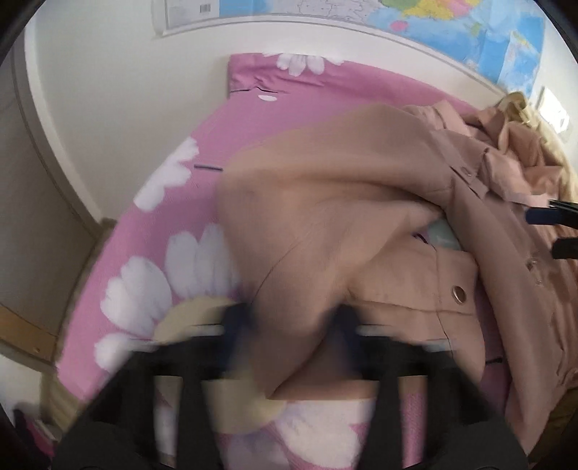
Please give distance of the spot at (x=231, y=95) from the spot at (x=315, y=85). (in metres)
Roughly 0.162m.

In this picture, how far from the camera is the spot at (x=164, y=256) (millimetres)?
That's 143mm.

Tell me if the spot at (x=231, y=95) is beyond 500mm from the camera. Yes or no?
No

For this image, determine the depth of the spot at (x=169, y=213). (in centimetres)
About 16.6cm.

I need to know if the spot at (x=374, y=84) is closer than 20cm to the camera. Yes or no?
No

